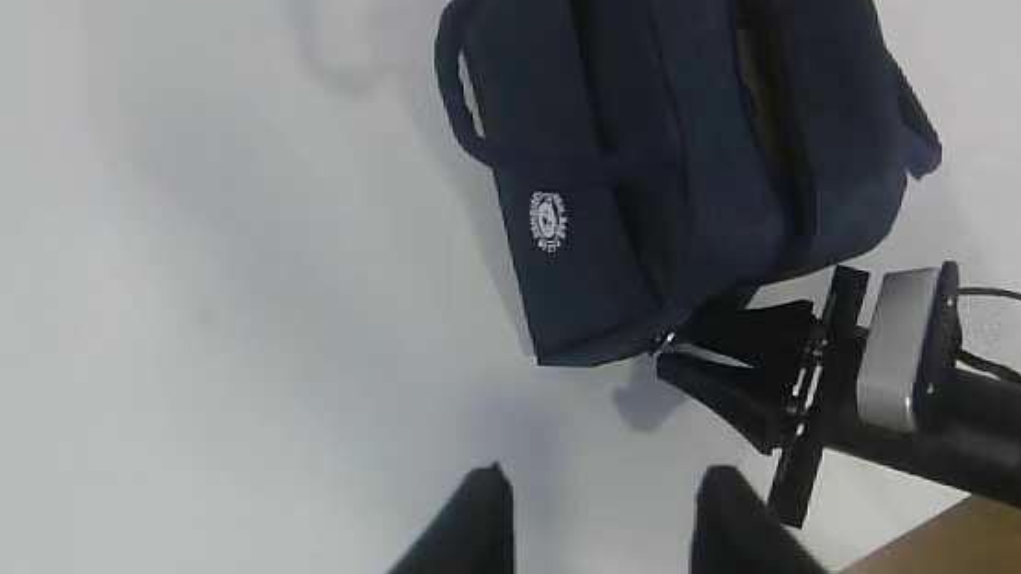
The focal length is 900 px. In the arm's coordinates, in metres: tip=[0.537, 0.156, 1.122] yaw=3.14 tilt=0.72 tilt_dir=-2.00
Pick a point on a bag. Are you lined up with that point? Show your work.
Bag: at (705, 131)
Spot straight below the gripper: (343, 544)
Offset right in the image ≈ 0.092 m
Offset up in the image ≈ 0.139 m
Image right, in the arm's axes = (cos(yaw), sin(yaw)) = (cos(3.14), sin(3.14)) = (-1.000, 0.002)
Image up, in the arm's axes = (-sin(yaw), cos(yaw)) = (-0.002, -1.000)
Move = offset right * image right + offset up * image up = 0.092 * (-1.000, 0.002) + 0.139 * (-0.002, -1.000) = (-0.092, -0.139) m
Target = tip + move = (0.537, 0.156) + (-0.092, -0.139) = (0.445, 0.017) m
Distance to move = sqrt((-0.092)^2 + (-0.139)^2) = 0.167 m
Lined up (within 0.02 m)? 0.167 >= 0.02, so no
